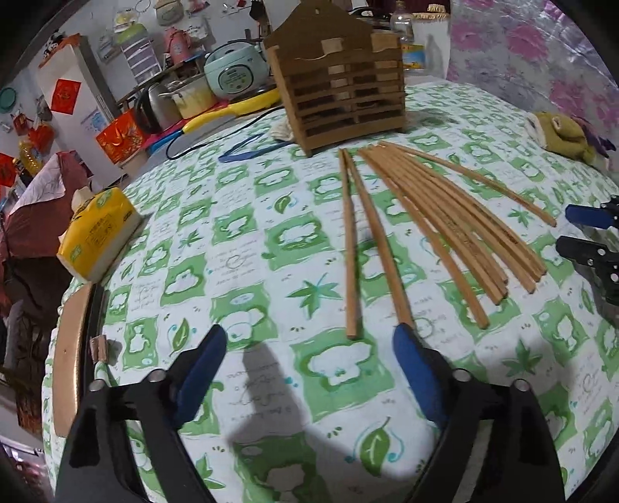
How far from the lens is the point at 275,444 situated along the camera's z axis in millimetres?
92

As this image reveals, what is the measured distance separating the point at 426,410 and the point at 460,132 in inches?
13.05

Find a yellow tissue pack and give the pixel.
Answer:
[99,239]

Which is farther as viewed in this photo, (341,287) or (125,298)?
(125,298)

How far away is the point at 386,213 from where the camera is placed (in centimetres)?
17.5

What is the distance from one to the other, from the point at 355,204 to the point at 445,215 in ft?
0.241

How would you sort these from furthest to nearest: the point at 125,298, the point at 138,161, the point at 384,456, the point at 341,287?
the point at 138,161 → the point at 125,298 → the point at 341,287 → the point at 384,456

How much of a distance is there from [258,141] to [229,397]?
338mm

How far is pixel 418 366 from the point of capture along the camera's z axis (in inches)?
3.11

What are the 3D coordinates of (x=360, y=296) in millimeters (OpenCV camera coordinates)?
(29, 19, 137)

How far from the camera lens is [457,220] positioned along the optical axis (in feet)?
0.495

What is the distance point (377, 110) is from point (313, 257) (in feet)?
0.692

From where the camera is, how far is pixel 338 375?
0.110 metres

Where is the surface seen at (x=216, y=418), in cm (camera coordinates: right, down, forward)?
(-5.2, 8.5, 10.4)

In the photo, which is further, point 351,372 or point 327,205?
point 327,205

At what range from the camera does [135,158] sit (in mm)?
1310

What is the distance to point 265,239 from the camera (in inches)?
7.20

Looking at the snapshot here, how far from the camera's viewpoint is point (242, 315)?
144 millimetres
